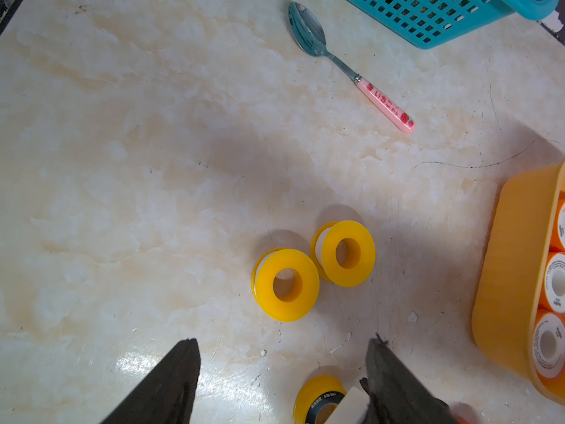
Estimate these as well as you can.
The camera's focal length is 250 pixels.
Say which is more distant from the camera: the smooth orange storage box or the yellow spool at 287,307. The smooth orange storage box.
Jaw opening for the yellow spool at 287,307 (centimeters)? 5.6 centimetres.
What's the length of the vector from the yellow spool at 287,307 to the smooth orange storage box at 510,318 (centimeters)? 22.7 centimetres.
